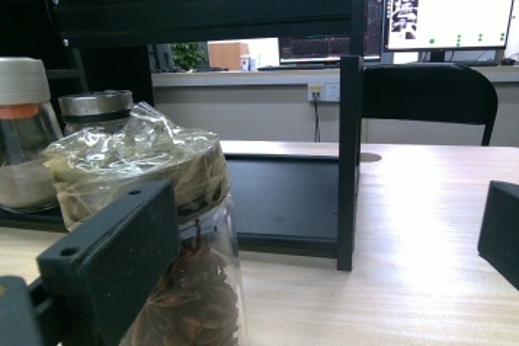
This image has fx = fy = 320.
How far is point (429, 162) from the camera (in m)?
0.471
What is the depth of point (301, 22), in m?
0.366
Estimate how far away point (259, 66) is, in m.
2.020
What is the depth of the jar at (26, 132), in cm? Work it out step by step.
Real size ≈ 15.8 cm
Endpoints: (26, 58), (26, 211)
Size in the image = 211 - 58 = 153 px
Distance from the camera = focal length · real size / size in the image = 320 · 15.8 / 153 = 33.0 cm
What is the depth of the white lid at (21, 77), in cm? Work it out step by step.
Real size ≈ 4.1 cm
Endpoints: (21, 58), (21, 102)
Size in the image = 102 - 58 = 44 px
Distance from the camera = focal length · real size / size in the image = 320 · 4.1 / 44 = 29.8 cm
